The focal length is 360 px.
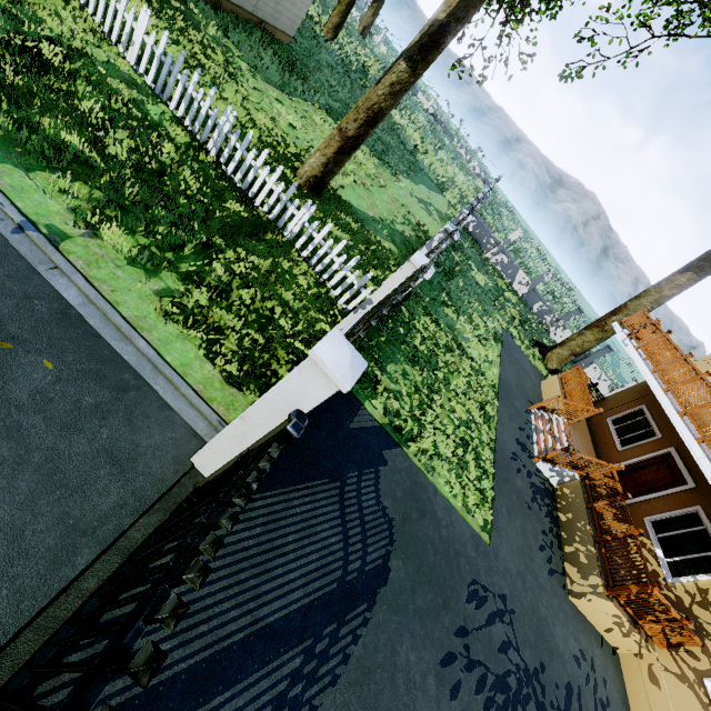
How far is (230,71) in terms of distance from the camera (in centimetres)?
1002

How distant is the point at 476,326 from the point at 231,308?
10843 millimetres

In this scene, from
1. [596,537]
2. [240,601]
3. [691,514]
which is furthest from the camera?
[691,514]

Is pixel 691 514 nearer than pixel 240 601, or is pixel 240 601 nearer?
pixel 240 601

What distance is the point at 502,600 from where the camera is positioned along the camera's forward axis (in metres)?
6.64

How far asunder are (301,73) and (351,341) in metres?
16.4

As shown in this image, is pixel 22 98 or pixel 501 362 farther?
pixel 501 362

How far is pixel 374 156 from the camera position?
53.3ft

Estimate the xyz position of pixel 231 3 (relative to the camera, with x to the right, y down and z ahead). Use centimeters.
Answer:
(-431, -1223, 1237)

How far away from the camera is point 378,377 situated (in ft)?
25.0

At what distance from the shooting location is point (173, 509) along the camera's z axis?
149 inches

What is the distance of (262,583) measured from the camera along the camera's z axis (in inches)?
157

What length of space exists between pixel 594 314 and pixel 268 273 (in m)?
81.2

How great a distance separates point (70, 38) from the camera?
625 centimetres

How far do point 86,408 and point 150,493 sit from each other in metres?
1.11

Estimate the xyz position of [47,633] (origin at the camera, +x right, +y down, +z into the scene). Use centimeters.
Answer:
(-239, 216, 276)

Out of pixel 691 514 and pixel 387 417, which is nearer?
pixel 387 417

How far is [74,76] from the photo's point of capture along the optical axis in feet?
19.0

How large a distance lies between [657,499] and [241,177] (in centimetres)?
1435

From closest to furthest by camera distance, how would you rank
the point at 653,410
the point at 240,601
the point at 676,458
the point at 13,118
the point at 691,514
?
the point at 240,601 < the point at 13,118 < the point at 691,514 < the point at 676,458 < the point at 653,410

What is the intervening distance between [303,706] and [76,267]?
561 cm

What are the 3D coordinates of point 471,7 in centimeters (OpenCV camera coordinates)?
(219, -658, 672)

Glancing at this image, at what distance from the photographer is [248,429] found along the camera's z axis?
137 inches
